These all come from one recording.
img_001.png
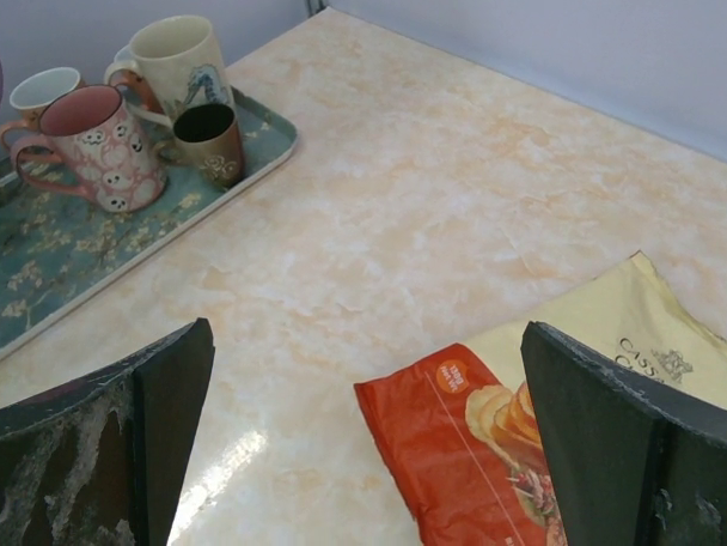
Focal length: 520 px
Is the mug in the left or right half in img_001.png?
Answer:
Left
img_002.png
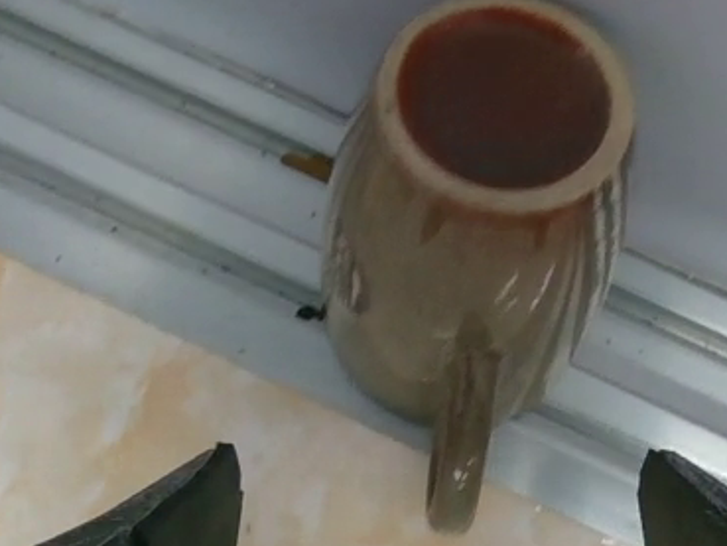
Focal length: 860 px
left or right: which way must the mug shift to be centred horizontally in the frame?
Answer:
Left
